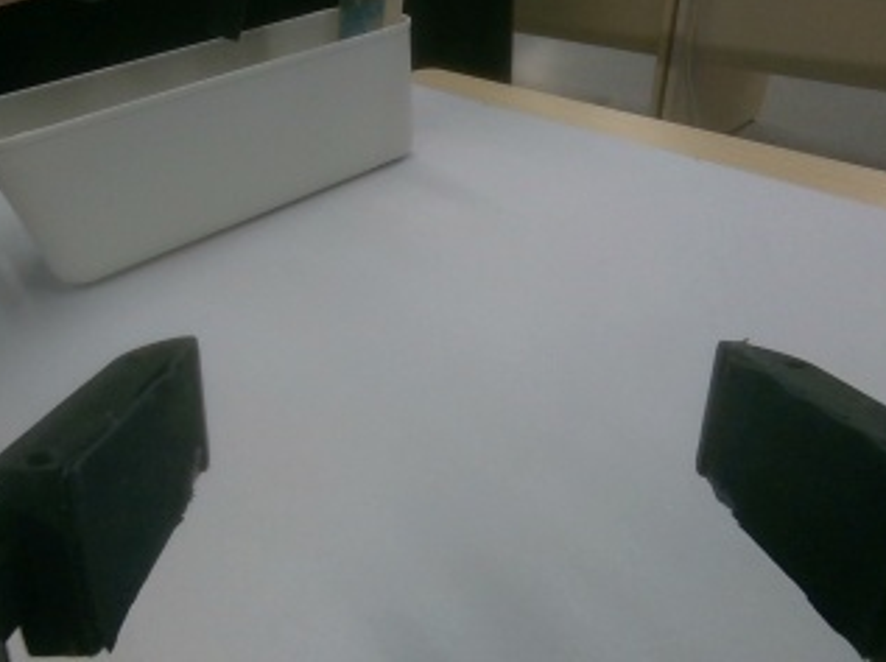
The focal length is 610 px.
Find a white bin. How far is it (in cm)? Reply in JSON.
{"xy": [138, 152], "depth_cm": 33.6}
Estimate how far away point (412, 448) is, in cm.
24.1
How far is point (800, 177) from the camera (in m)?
0.413
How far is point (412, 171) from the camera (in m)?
0.437
